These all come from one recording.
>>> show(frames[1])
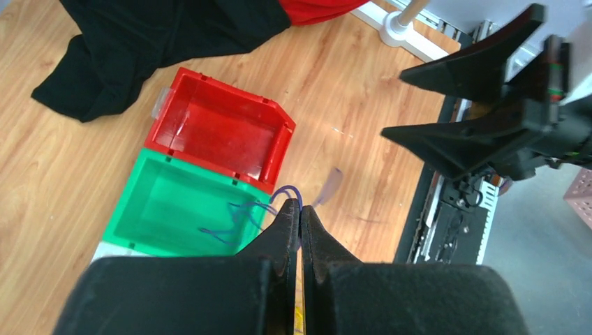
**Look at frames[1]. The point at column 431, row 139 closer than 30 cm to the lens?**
Yes

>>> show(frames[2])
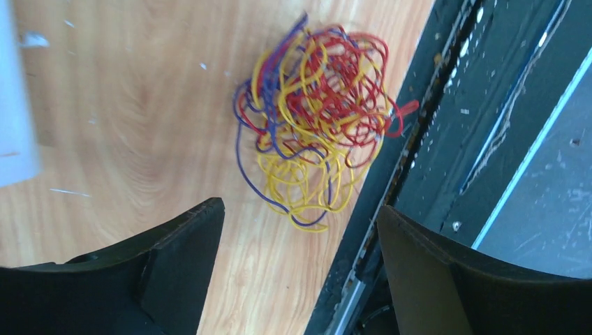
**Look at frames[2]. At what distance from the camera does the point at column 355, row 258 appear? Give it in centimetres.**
Roughly 31.2 cm

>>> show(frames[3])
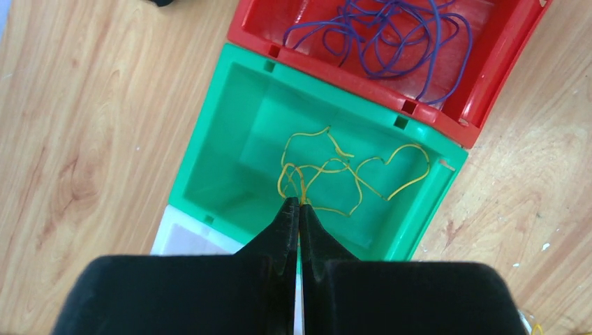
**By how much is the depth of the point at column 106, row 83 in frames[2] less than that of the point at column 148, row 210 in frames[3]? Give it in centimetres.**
13.8 cm

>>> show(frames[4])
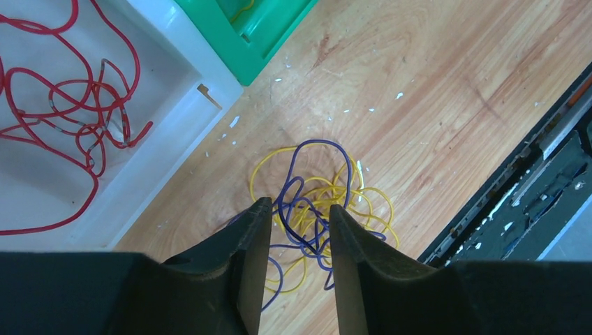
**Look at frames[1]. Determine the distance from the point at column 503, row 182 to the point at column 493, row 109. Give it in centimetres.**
Roughly 39.6 cm

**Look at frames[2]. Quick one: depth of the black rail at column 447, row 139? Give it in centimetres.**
Roughly 25.8 cm

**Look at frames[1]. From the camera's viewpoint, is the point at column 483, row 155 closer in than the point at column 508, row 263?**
Yes

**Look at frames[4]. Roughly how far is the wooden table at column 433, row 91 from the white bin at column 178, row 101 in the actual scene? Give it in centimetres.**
Roughly 19.5 cm

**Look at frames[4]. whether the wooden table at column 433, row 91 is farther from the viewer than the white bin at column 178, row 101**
Yes

